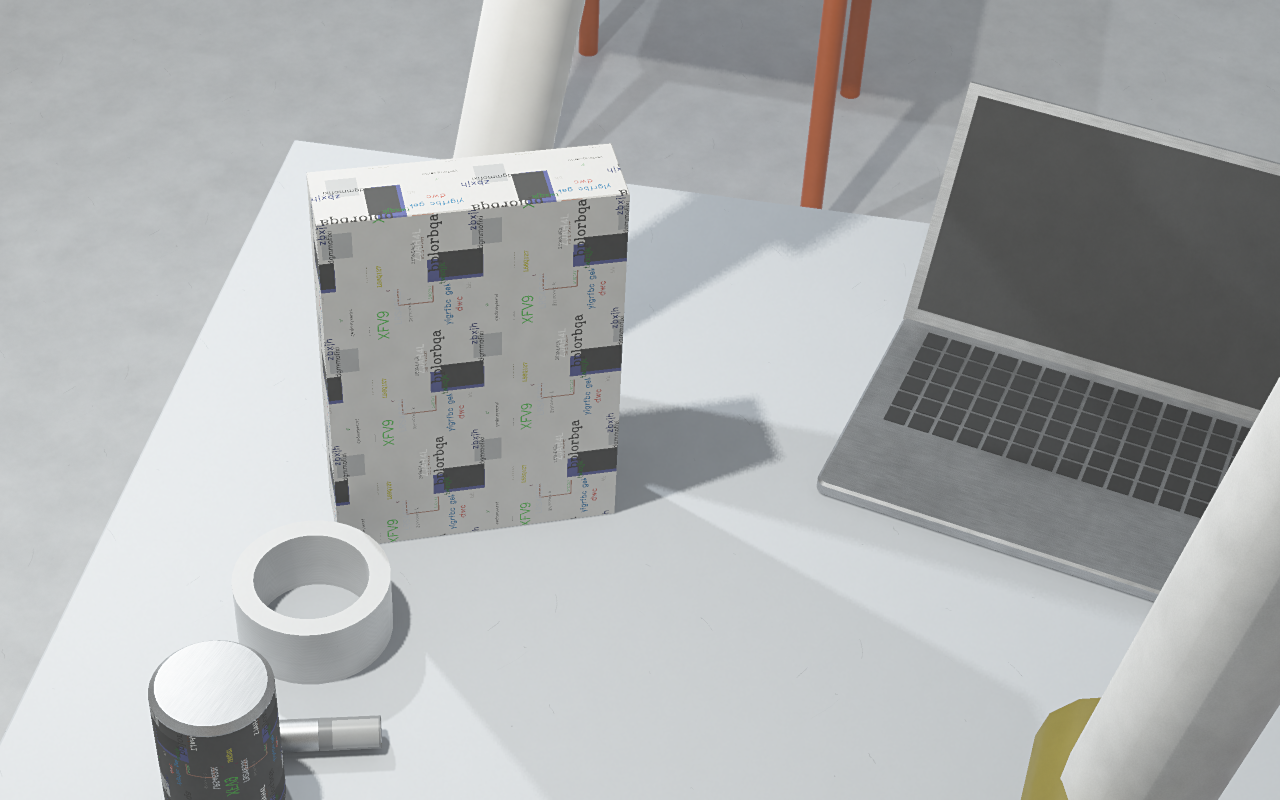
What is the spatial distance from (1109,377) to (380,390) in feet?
1.916

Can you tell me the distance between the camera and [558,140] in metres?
2.958

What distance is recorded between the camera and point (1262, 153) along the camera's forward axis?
3.007 m

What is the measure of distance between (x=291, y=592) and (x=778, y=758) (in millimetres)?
353

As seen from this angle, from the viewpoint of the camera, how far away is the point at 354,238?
1345 millimetres

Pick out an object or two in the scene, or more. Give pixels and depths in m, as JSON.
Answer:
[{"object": "battery", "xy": [331, 733], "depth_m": 1.376}, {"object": "box", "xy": [471, 338], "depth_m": 1.420}]

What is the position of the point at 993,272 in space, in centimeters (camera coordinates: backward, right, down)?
(-169.3, 27.5, -9.9)

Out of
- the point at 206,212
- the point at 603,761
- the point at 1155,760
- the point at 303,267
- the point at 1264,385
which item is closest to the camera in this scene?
the point at 1155,760

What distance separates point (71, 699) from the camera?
4.630 feet

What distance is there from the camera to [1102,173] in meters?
1.660

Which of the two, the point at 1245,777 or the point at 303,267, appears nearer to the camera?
the point at 1245,777

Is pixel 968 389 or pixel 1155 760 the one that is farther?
pixel 968 389

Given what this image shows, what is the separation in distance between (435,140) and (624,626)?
157.4 cm

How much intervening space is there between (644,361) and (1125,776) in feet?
2.104

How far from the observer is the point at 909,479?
158.1 cm

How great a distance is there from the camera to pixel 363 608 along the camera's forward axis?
1416 millimetres

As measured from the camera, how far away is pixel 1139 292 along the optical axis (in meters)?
1.660

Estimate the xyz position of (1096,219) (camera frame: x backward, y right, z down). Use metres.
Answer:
(-1.665, 0.349, -0.138)
